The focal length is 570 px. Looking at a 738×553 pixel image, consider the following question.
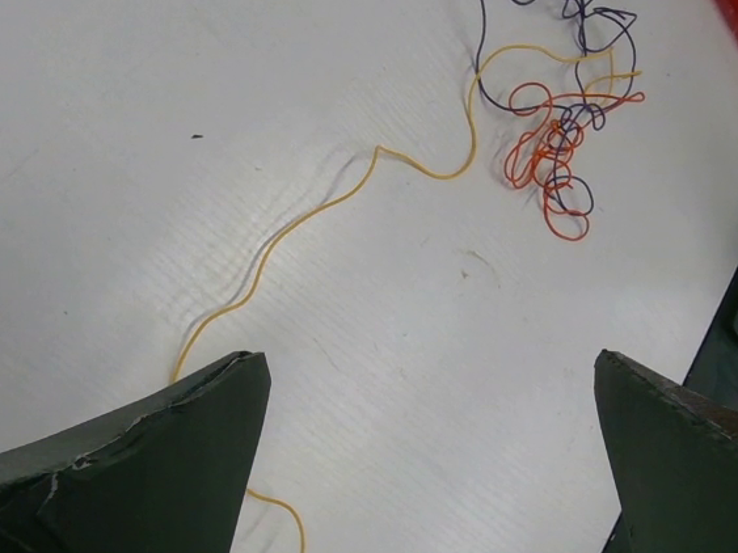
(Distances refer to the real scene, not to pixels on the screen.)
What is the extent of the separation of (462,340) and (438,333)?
18mm

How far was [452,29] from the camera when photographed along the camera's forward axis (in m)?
0.378

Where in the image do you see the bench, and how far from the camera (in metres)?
(67, 133), 0.283 metres

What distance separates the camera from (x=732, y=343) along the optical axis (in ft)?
1.627

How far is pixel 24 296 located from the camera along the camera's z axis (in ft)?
0.890

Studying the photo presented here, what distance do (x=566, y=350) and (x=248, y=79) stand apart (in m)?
0.279

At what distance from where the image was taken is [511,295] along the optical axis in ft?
1.271

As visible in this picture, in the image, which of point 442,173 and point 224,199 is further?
point 442,173

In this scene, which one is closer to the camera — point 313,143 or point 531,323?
point 313,143

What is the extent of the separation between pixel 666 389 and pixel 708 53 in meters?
0.526

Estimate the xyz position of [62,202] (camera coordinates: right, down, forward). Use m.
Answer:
(-0.140, -0.034, 0.280)

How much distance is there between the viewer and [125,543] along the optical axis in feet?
0.281

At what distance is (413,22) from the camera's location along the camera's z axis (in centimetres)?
36.6

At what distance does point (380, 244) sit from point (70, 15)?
0.623 feet

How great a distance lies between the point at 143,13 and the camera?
0.299 meters

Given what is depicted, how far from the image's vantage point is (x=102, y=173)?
0.944 ft

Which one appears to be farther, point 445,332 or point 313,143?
point 445,332

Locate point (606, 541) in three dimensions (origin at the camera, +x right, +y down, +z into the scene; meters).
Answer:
(0.184, 0.206, 0.415)

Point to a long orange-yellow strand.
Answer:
(311, 214)
